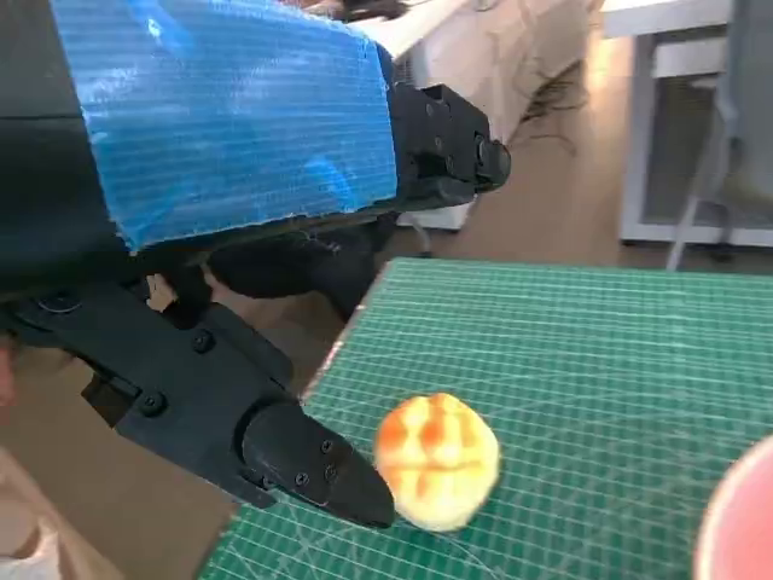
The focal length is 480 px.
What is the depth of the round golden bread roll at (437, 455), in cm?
27.0
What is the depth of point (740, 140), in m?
0.836
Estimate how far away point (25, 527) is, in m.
0.590
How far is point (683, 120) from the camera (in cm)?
116.1
